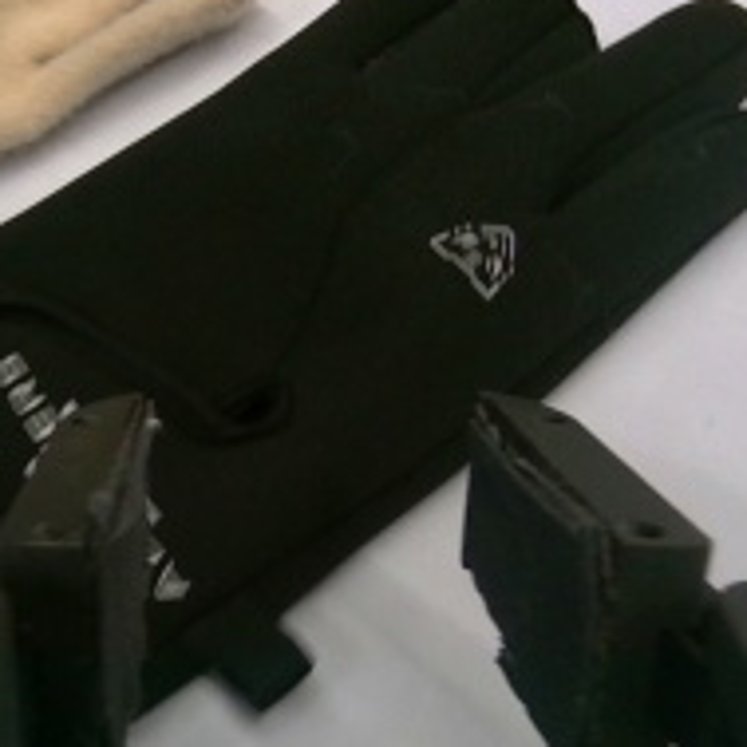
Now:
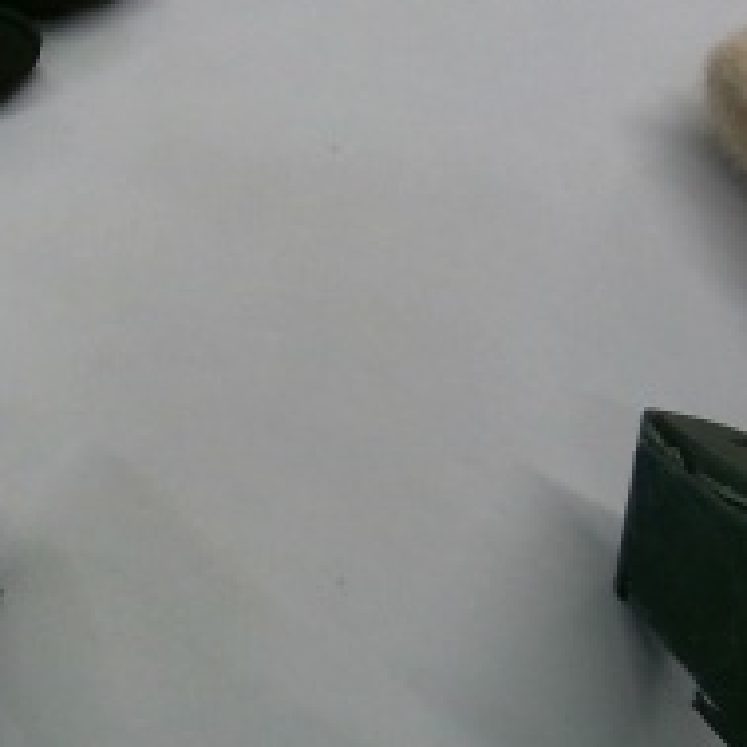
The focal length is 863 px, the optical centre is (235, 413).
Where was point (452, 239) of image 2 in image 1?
out of view
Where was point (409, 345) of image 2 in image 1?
out of view
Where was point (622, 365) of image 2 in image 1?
out of view
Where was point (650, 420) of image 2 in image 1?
on the gripper
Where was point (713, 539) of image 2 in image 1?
on the gripper
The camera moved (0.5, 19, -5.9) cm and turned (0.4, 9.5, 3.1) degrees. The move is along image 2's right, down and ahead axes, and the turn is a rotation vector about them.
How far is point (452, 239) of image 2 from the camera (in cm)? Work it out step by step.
Match in image 1: out of view, so can't triangulate
Depth by eye ≈ 13.0 cm
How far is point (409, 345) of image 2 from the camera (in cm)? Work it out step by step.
Match in image 1: out of view, so can't triangulate
Depth by eye ≈ 12.1 cm
